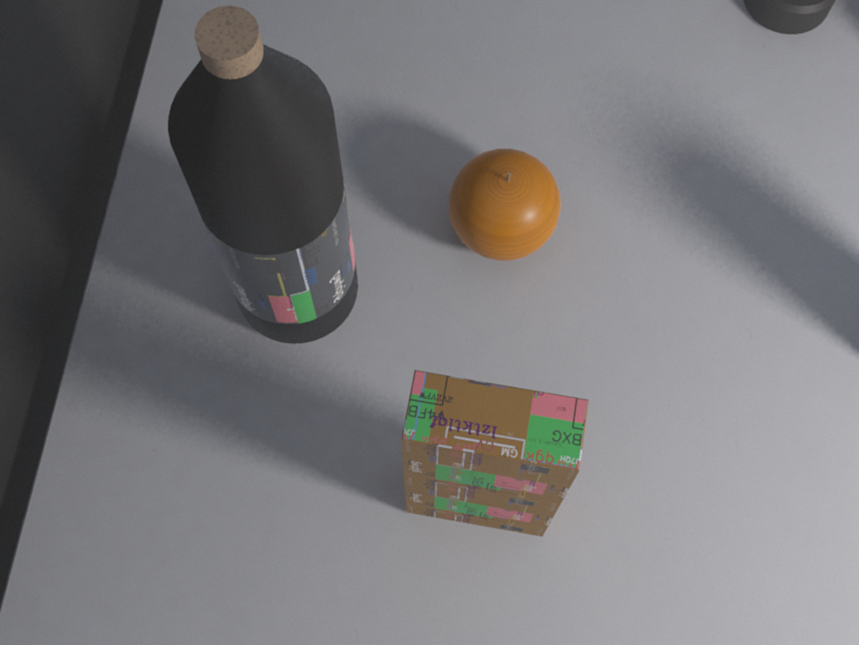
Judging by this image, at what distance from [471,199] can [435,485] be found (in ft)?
0.686

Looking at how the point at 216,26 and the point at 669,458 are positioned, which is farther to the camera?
the point at 669,458

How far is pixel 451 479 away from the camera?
25.37 inches

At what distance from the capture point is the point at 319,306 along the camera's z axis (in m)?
0.753

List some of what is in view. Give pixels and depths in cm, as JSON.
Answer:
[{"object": "box", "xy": [489, 452], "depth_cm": 57.8}]

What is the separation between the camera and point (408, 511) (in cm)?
75.6

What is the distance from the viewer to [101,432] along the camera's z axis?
0.781 metres

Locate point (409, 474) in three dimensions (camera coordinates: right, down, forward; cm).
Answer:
(-1.1, 8.8, 65.4)

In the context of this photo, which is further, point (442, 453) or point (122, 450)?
point (122, 450)

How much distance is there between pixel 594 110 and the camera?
0.871 metres

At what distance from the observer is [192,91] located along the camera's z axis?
565mm

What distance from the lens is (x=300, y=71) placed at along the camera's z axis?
586mm

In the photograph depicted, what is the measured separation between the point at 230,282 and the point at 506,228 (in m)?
0.188

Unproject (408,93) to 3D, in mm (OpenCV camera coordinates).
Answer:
(-16, -176, 876)

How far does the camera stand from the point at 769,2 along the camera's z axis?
869 mm

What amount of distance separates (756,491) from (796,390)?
3.15 inches

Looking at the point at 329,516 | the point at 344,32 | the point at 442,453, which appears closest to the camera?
the point at 442,453

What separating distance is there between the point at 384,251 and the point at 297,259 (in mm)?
164
